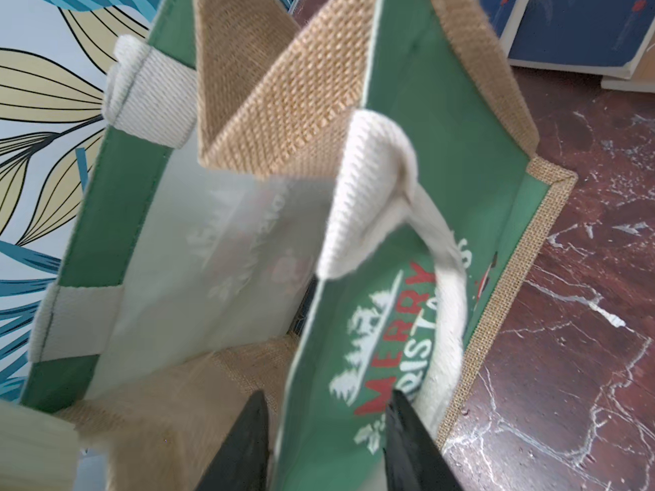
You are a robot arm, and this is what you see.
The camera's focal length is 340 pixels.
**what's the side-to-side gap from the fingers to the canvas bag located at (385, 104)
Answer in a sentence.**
To line the gripper up with the canvas bag located at (385, 104), it needs to move 0.013 m to the right.

